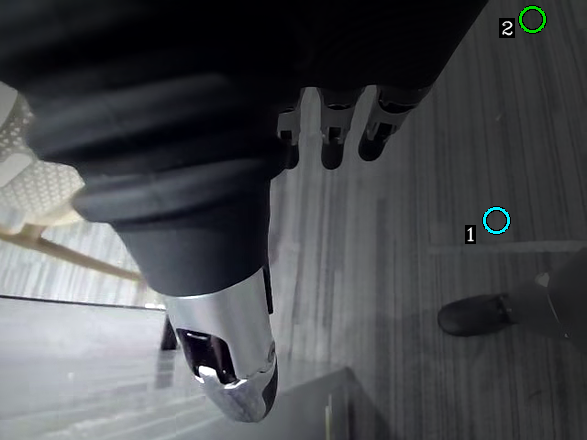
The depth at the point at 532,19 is 0.641 meters.
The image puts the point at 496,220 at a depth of 0.581 meters.
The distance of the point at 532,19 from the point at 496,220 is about 0.508 meters.
